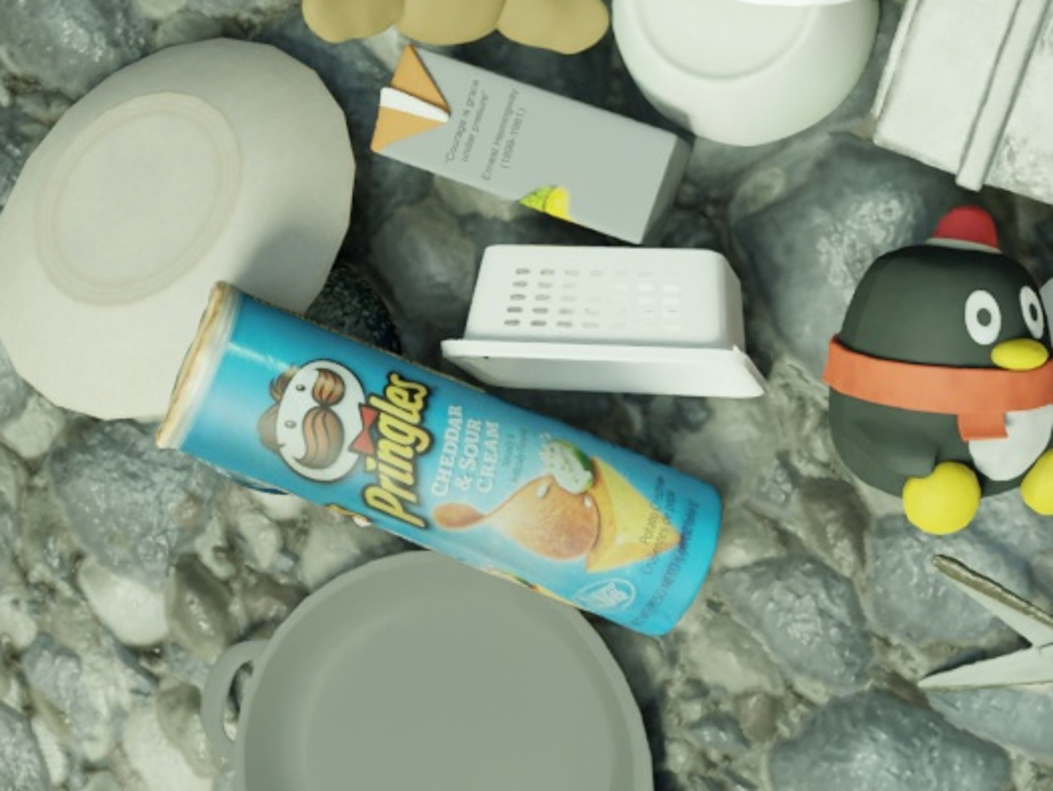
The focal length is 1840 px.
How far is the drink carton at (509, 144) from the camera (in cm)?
79.6
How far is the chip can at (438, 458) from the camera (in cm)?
76.3
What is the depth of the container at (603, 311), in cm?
78.6
